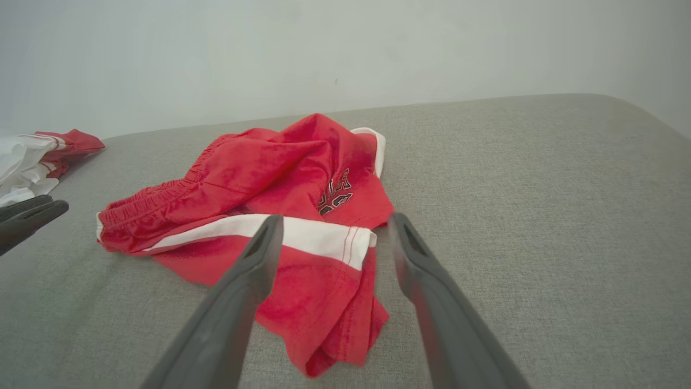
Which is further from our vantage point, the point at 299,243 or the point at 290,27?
the point at 290,27

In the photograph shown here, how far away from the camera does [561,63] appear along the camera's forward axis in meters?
0.524

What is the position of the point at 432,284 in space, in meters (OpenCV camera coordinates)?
(0.025, 0.026, 0.076)

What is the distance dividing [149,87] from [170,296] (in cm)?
64.9

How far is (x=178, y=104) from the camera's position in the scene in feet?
2.204

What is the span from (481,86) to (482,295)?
528 millimetres

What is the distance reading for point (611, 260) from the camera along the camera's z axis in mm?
198

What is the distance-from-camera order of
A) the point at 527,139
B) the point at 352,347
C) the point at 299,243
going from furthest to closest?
the point at 527,139 → the point at 299,243 → the point at 352,347

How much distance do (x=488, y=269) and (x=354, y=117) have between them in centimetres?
30.2

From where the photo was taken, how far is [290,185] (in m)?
0.243

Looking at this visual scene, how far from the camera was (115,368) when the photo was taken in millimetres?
194

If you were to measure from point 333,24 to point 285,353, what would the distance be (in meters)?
0.564

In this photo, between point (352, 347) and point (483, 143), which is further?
point (483, 143)

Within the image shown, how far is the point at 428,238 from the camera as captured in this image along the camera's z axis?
0.756ft

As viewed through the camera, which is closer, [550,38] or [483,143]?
[483,143]

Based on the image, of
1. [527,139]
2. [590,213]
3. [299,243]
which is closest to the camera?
[299,243]

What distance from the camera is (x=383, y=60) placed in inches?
21.98

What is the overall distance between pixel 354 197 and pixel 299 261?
0.077 metres

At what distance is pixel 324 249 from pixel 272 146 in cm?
11.3

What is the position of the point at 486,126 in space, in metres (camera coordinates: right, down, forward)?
(0.191, -0.091, 0.353)

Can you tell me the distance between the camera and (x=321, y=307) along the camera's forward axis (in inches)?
6.74

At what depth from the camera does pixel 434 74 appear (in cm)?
56.7

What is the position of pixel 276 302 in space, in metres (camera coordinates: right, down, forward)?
(-0.049, 0.078, 0.189)
